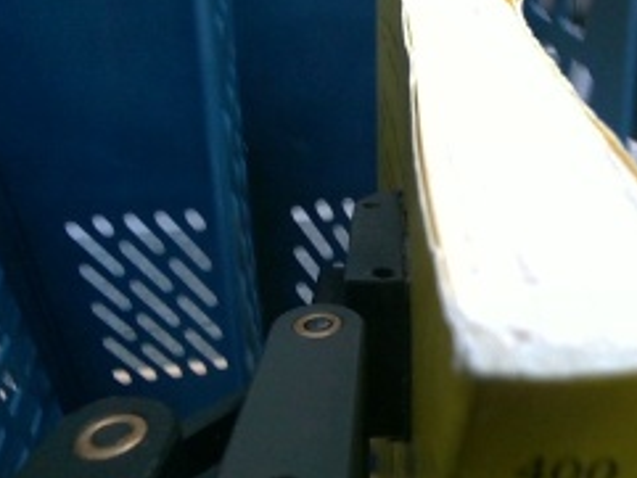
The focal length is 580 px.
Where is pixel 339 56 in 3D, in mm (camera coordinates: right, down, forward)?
(8, -64, 203)

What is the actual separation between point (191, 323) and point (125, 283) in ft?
0.11

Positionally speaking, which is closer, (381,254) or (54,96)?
(381,254)

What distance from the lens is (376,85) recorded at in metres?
0.19

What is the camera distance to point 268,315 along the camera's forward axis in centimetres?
26.3

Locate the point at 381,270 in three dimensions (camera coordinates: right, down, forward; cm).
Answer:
(1.0, 0.5, 8.9)

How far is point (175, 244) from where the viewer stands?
237 millimetres

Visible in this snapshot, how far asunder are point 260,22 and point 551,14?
9.7 cm

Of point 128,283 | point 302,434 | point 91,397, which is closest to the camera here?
point 302,434

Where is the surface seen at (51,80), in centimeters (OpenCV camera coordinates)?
(-8.3, -5.0, 19.8)

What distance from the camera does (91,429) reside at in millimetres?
65

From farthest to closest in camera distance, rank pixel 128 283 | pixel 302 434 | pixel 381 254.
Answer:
pixel 128 283 > pixel 381 254 > pixel 302 434

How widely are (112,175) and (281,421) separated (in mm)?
176

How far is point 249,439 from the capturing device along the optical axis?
0.06 meters

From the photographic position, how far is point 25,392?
0.22m

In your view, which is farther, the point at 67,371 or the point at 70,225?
the point at 67,371

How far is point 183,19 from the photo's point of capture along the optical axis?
19.1 cm

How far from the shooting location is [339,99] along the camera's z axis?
21.1 cm

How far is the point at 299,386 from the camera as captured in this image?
6.7 cm

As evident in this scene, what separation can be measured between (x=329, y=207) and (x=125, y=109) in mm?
81

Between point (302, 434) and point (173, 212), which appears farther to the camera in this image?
point (173, 212)

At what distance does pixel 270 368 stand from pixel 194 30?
0.496 ft

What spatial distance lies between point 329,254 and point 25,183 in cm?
11.3
